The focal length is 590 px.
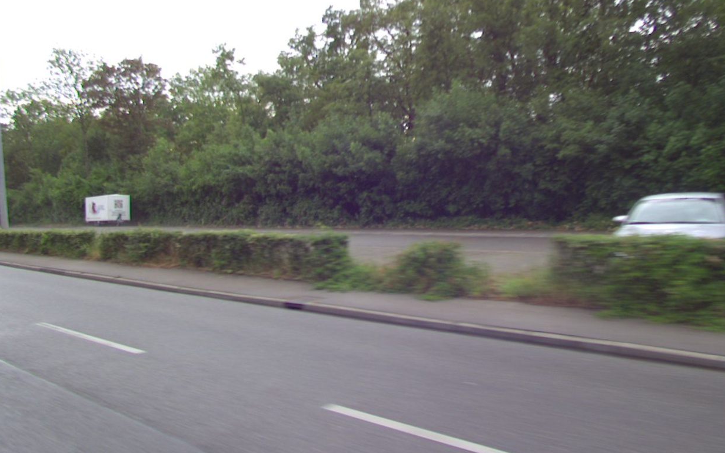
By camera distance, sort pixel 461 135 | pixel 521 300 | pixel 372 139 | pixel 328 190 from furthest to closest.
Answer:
1. pixel 328 190
2. pixel 372 139
3. pixel 461 135
4. pixel 521 300

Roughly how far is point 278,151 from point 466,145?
17.1m

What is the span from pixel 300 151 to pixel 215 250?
2061cm

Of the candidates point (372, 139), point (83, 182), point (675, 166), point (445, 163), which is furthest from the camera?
point (83, 182)

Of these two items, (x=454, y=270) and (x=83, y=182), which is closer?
(x=454, y=270)

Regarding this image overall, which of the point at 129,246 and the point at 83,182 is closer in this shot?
the point at 129,246

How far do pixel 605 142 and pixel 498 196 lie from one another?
646 cm

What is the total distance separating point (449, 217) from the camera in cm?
3551

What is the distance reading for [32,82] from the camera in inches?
2520

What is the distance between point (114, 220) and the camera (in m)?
56.0

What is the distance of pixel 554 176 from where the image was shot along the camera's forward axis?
2630 centimetres

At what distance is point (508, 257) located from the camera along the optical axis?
14.7m

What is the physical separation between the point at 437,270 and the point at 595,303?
8.52ft

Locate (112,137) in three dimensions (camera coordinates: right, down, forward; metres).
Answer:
(-26.10, -9.06, 61.65)

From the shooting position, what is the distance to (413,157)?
97.5 ft

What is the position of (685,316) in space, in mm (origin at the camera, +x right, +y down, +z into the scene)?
(3848, 1041, 6943)

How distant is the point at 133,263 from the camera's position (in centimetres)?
1671

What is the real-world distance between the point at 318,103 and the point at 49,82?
30782 millimetres

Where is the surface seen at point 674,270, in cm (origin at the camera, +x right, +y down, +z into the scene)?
(382, 53, 713)

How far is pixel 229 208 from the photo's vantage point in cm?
4469

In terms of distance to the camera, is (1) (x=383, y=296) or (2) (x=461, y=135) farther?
(2) (x=461, y=135)

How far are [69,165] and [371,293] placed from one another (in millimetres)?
70189

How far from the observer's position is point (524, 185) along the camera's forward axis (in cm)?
2681
